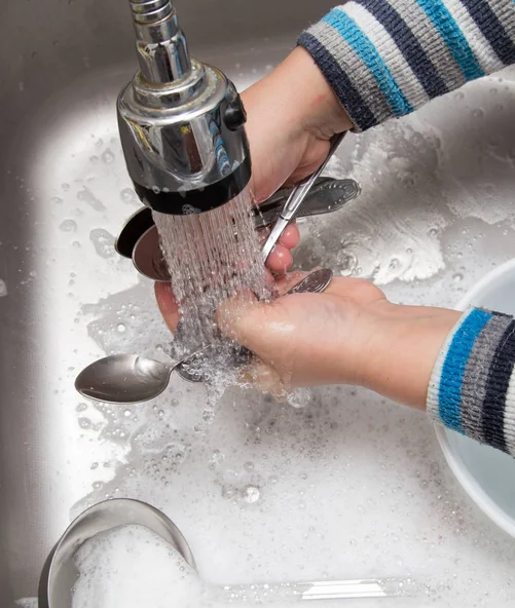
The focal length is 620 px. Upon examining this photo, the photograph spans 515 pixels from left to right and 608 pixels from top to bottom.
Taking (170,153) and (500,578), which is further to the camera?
(500,578)

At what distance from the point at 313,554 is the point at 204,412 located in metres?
0.16

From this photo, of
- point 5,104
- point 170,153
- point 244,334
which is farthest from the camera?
point 5,104

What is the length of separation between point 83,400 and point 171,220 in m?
0.31

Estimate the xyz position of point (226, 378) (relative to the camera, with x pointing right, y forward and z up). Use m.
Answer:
(-0.03, 0.52, -0.06)

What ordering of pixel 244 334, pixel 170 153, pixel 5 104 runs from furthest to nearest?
pixel 5 104 → pixel 244 334 → pixel 170 153

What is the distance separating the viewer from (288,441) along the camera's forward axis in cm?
58

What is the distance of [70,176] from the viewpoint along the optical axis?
2.24ft

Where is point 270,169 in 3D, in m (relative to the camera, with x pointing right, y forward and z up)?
(0.01, 0.50, 0.11)

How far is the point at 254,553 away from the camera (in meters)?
0.55

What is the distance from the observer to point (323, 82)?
0.51 m

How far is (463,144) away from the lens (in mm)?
688

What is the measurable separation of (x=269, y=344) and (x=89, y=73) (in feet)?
1.34

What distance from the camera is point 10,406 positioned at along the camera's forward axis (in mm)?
582

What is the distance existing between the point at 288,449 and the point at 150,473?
0.13m

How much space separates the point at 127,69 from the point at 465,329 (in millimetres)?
480

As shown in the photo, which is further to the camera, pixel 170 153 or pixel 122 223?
pixel 122 223

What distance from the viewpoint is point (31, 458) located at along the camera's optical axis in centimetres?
58

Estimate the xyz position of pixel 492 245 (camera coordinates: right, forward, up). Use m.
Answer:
(0.24, 0.64, 0.06)

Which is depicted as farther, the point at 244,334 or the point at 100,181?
the point at 100,181

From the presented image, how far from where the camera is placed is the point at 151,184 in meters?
0.28

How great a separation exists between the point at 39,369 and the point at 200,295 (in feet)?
0.73

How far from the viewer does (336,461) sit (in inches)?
22.5
